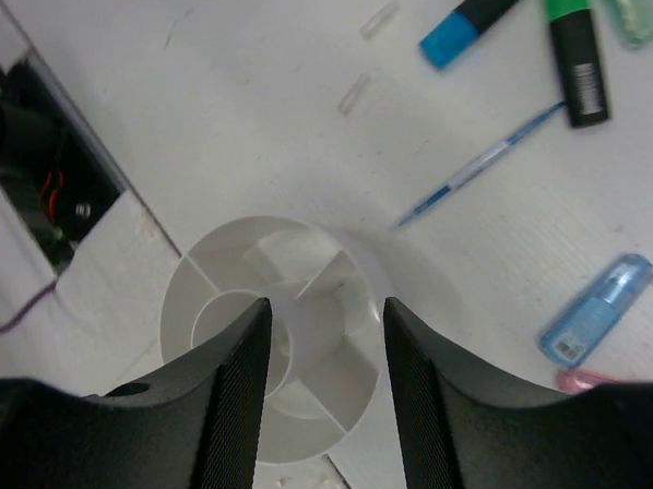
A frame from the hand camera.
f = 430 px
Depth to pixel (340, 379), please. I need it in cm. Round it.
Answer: 29 cm
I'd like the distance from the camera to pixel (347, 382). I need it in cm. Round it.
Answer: 29 cm
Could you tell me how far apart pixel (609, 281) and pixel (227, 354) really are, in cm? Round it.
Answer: 27 cm
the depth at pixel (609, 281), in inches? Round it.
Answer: 11 in
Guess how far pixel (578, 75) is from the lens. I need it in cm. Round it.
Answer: 28 cm
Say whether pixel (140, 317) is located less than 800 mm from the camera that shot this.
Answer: Yes
